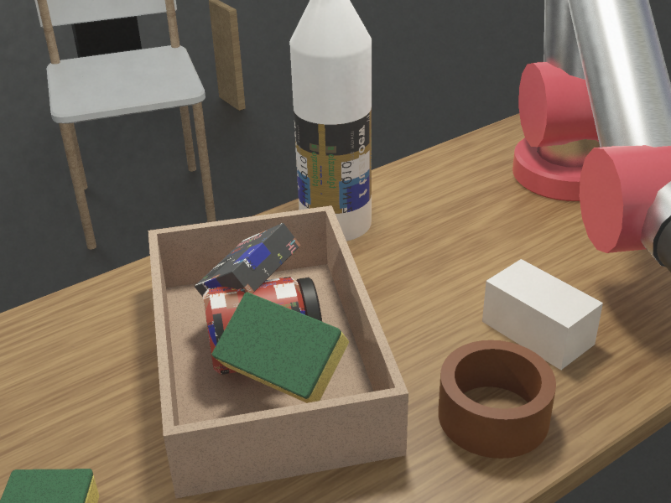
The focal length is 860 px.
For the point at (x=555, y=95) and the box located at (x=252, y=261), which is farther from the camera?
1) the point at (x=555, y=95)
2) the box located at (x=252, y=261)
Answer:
1
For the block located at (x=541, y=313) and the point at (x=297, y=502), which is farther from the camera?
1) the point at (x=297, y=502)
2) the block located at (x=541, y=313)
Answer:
2
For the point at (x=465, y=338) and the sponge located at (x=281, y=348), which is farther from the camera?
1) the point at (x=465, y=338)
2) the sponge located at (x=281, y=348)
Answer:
1
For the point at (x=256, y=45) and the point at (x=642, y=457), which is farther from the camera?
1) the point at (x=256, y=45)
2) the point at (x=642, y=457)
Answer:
1
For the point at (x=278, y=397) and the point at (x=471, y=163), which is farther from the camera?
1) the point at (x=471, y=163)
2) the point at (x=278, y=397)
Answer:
1
